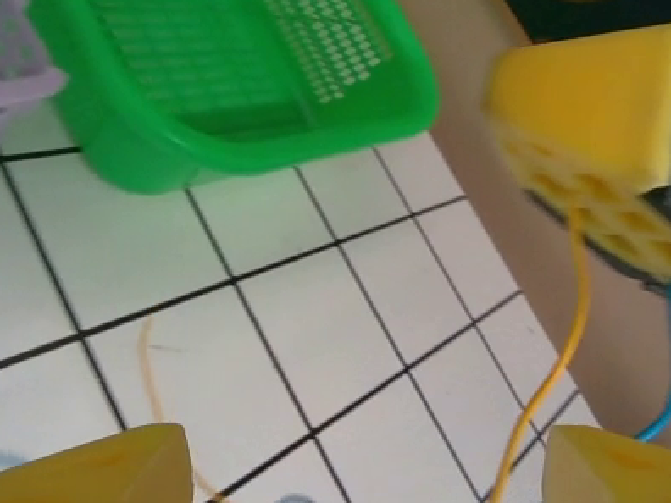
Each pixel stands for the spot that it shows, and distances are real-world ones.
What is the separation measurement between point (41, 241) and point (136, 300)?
0.182 feet

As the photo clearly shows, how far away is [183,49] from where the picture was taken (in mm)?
457

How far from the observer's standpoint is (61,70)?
28.4cm

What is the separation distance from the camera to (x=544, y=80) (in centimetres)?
13.2

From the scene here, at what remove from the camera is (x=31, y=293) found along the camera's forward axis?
32.3 cm

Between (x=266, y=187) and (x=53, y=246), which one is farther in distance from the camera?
(x=266, y=187)

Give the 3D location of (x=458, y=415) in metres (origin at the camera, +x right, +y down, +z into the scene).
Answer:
(0.087, 0.116, 0.479)

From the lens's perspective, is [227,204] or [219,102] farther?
[219,102]

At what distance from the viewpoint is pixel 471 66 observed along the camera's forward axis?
65.0cm

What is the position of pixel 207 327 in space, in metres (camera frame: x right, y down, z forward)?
(-0.071, 0.042, 0.377)

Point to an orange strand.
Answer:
[563, 361]

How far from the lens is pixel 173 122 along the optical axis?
29.5cm

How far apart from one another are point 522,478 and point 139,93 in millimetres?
380

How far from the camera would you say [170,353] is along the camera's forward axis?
356 millimetres

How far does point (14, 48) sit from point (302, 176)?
22.7cm

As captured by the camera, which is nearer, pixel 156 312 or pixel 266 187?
pixel 156 312

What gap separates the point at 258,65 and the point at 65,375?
0.277 metres

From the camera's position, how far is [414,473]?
16.80 inches
